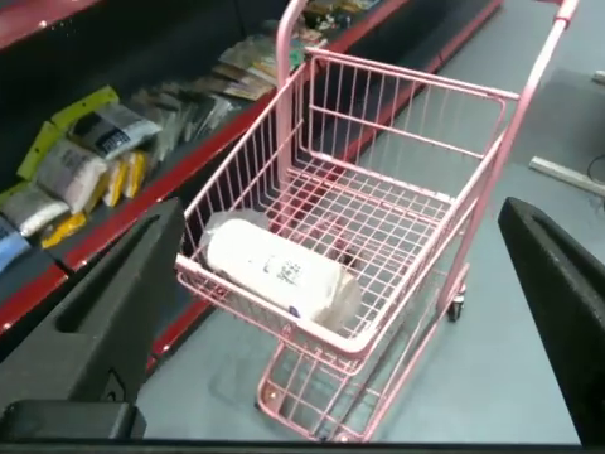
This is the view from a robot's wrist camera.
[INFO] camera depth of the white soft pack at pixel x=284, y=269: 0.49 m
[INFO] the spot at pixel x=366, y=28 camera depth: 1.28 m
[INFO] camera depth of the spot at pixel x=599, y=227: 1.29 m
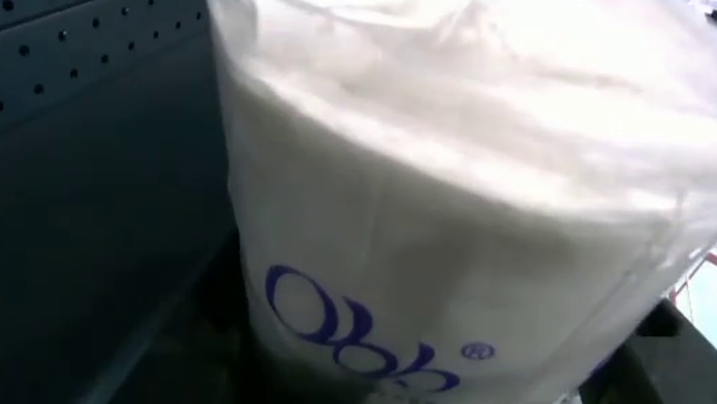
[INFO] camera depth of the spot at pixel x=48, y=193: 0.24 m
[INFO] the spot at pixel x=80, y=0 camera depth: 0.29 m
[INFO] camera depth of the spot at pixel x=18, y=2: 0.26 m
